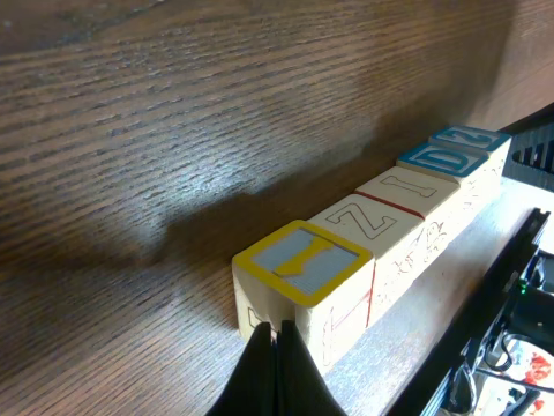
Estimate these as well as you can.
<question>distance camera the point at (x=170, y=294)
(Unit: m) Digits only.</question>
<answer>0.092</answer>
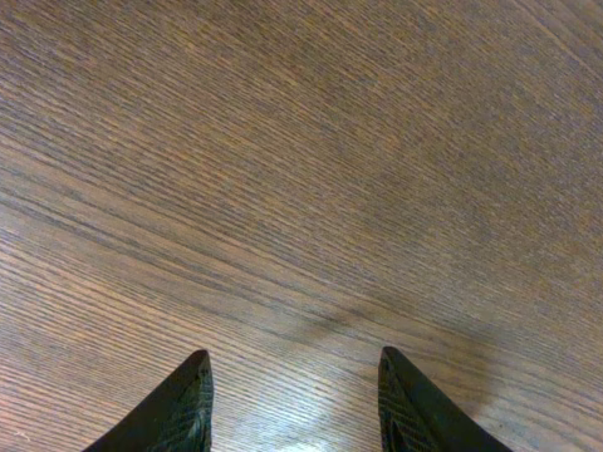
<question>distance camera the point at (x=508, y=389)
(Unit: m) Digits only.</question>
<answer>0.204</answer>
